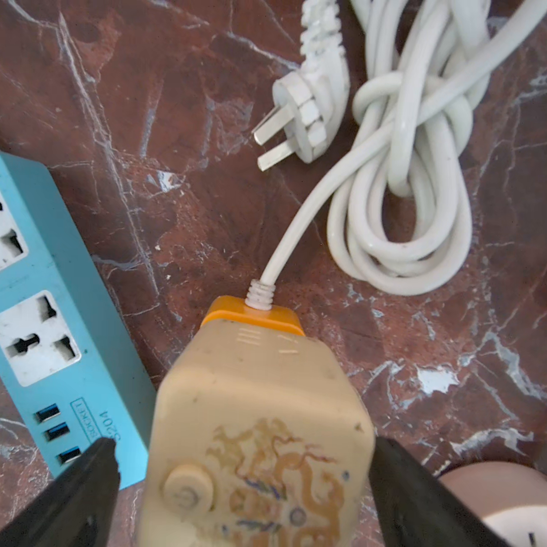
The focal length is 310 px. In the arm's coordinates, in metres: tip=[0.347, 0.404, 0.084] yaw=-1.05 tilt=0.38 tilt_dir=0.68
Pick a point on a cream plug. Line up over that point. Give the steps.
Cream plug: pixel (255, 441)
Spot straight below the gripper: (245, 451)
Error right in the image ~ 0.003 m
Error up in the image ~ 0.014 m
Image right, in the arm's axes = (cos(yaw), sin(yaw)) = (cos(-1.05), sin(-1.05)) = (0.498, -0.867)
Image up, in the arm's axes = (-sin(yaw), cos(yaw)) = (0.867, 0.498)
Move = error right * image right + error up * image up = 0.003 * (0.498, -0.867) + 0.014 * (0.867, 0.498) = (0.014, 0.004) m
Target = tip + move = (0.347, 0.404) + (0.014, 0.004) = (0.361, 0.408) m
Length of the move = sqrt(0.014**2 + 0.004**2) = 0.015 m
Already lined up (within 0.02 m)? 0.015 < 0.02, so yes
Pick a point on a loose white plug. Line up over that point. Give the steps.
Loose white plug: pixel (304, 114)
Spot straight below the gripper: (245, 451)
Error right in the image ~ 0.021 m
Error up in the image ~ 0.108 m
Image right, in the arm's axes = (cos(yaw), sin(yaw)) = (cos(-1.05), sin(-1.05)) = (0.498, -0.867)
Image up, in the arm's axes = (-sin(yaw), cos(yaw)) = (0.867, 0.498)
Move = error right * image right + error up * image up = 0.021 * (0.498, -0.867) + 0.108 * (0.867, 0.498) = (0.104, 0.036) m
Target = tip + move = (0.347, 0.404) + (0.104, 0.036) = (0.451, 0.440) m
Length of the move = sqrt(0.104**2 + 0.036**2) = 0.110 m
Already lined up (within 0.02 m)? 0.110 >= 0.02, so no
